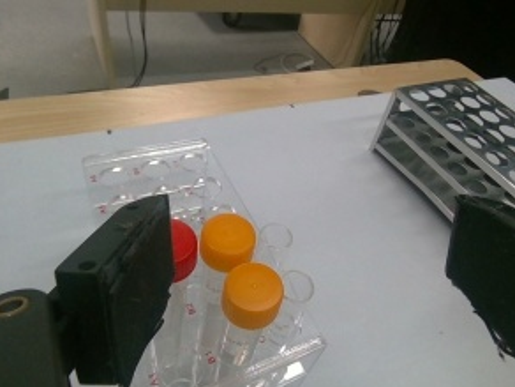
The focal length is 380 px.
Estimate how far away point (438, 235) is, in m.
0.34
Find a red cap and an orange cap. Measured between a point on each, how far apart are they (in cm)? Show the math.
Red cap: at (182, 234), depth ≈ 13.2 cm
Orange cap: at (254, 288), depth ≈ 13.0 cm
Difference across the image ≈ 3.1 cm
Depth difference = 13.2 - 13.0 = 0.2 cm
Distance = √(difference across the image² + depth difference²) = √(3.1² + 0.2²) = 3.1 cm
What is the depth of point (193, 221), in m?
0.21
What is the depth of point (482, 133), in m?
0.33
